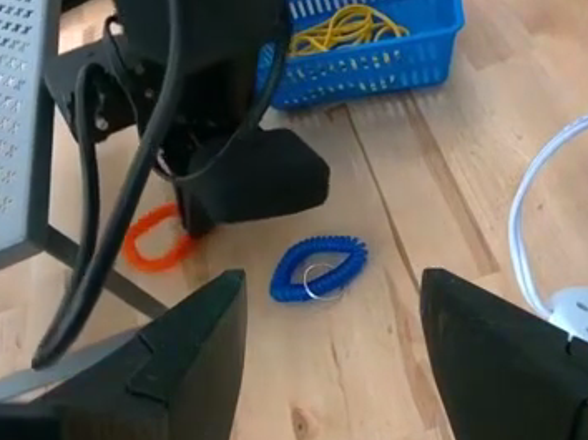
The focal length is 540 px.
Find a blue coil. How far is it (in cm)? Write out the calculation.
Location: (286, 291)
Edge pixels: (271, 281), (366, 250)
Size in pixels = sqrt((366 - 271)**2 + (281 - 250)**2) = 100 px
Physical size ~ 5.9 cm
Distance from the camera = focal length * physical size / size in pixels = 540 * 5.9 / 100 = 31.9 cm
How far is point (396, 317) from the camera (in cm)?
29.2
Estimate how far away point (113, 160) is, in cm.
43.2
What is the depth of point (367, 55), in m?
0.322
